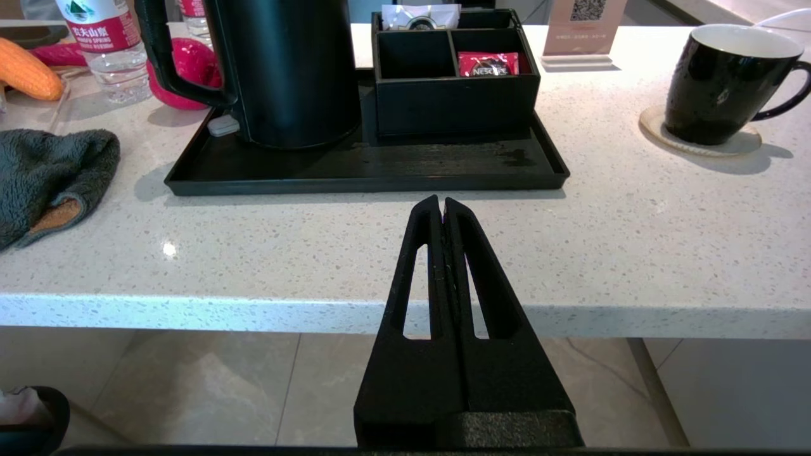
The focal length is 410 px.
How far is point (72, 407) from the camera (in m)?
0.82
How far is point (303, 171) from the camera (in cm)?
39.1
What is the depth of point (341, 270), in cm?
30.8
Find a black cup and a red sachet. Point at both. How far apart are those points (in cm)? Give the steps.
Black cup: at (739, 61), depth ≈ 36.2 cm
Red sachet: at (479, 64), depth ≈ 45.0 cm
Gap across the image ≈ 21.9 cm
Depth gap = 45.0 − 36.2 = 8.8 cm
Total distance = √(gap across the image² + depth gap²) = √(21.9² + 8.8²) = 23.6 cm
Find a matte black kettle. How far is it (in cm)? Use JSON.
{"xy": [280, 38], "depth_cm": 34.5}
